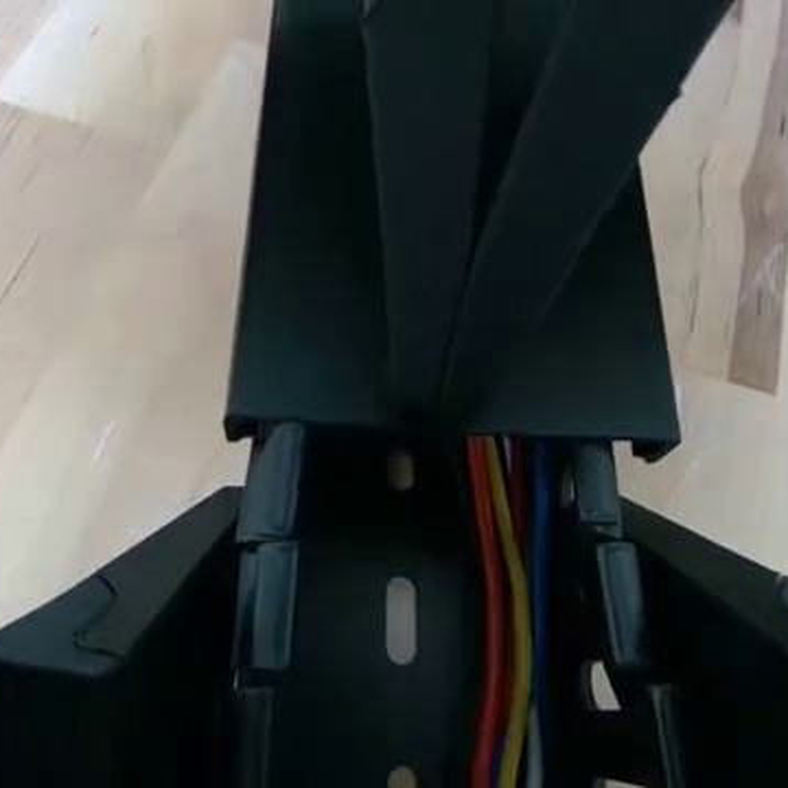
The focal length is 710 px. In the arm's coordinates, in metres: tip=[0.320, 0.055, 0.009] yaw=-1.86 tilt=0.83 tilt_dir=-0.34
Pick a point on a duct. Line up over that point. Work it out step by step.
Duct: pixel (452, 261)
Where the gripper would land: (423, 523)
Gap right in the image ≈ -0.003 m
Gap up in the image ≈ 0.012 m
Image right, in the arm's axes = (cos(yaw), sin(yaw)) = (cos(-1.86), sin(-1.86)) = (-0.285, -0.958)
Image up, in the arm's axes = (-sin(yaw), cos(yaw)) = (0.958, -0.285)
Move = gap right · image right + gap up · image up = -0.003 · (-0.285, -0.958) + 0.012 · (0.958, -0.285) = (0.012, -0.001) m
Target = tip + move = (0.320, 0.055) + (0.012, -0.001) = (0.332, 0.054) m
Length of the move = √(0.012² + (-0.001)²) = 0.012 m
Lined up to begin with (within 0.02 m)? 0.012 < 0.02, so yes
